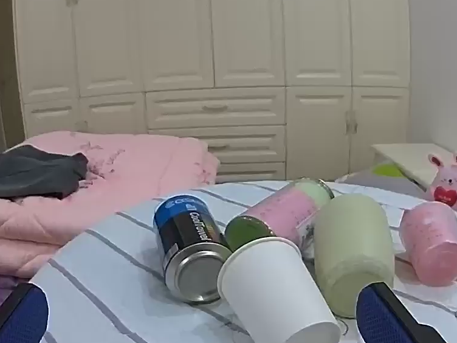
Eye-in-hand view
Quick check: width of the blue-black can?
Answer:
5 cm.
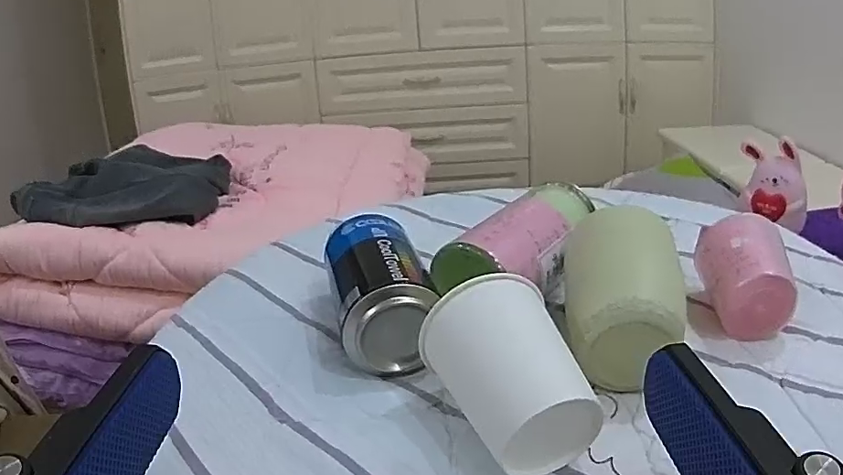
Quick check: width of the white paper cup at 494,345?
Answer:
6 cm.
